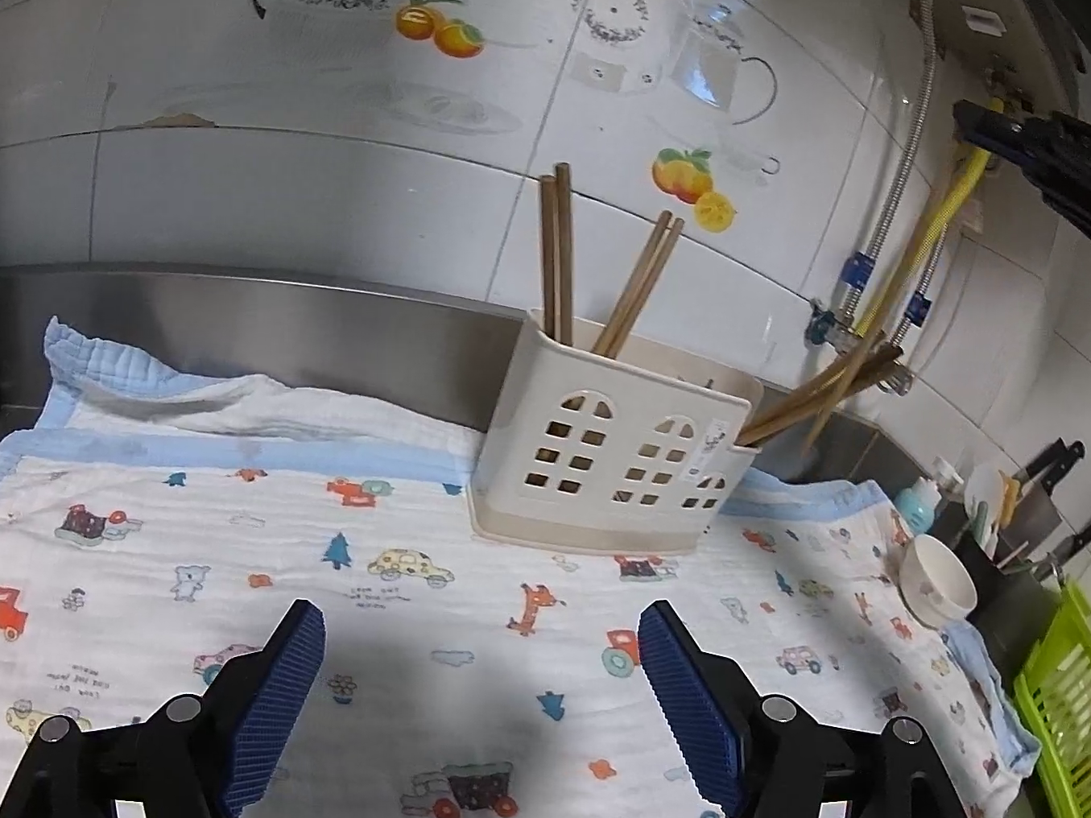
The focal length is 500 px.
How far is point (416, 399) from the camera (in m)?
0.387
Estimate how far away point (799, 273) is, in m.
0.415
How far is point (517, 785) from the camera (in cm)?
19.9
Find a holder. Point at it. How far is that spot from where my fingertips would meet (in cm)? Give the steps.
Where the fingertips would meet: at (480, 606), depth ≈ 13.1 cm
Holder: at (617, 460), depth ≈ 30.2 cm
Ahead = object depth − fingertip depth = 30.2 − 13.1 = 17.1 cm
Right of the fingertips ≈ 8.5 cm
Down from the fingertips ≈ -4.5 cm
Total distance = √(ahead² + right² + down²) = √(17.1² + 8.5² + (-4.5)²) = 19.6 cm
